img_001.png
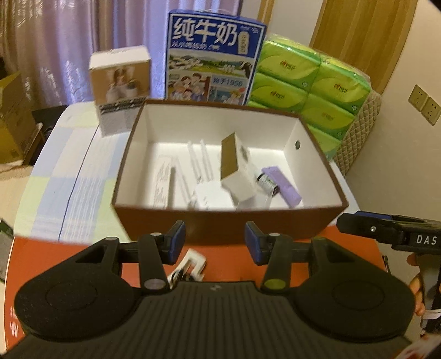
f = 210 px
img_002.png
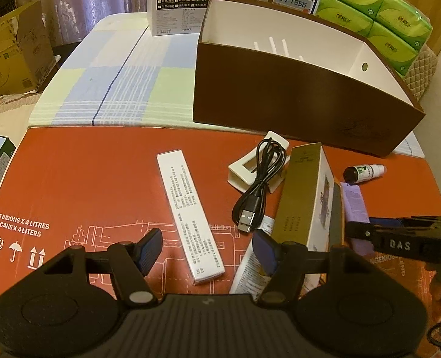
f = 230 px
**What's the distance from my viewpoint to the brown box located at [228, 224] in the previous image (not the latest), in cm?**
26.9

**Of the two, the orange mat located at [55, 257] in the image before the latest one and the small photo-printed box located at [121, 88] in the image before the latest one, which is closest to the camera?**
orange mat

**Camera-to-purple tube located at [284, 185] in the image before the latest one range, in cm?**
41.5

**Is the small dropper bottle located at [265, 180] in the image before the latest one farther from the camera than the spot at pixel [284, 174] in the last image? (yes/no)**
Yes

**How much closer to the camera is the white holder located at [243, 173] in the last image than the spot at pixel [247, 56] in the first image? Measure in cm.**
20.1

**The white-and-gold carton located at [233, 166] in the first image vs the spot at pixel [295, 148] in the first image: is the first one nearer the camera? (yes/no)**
Yes

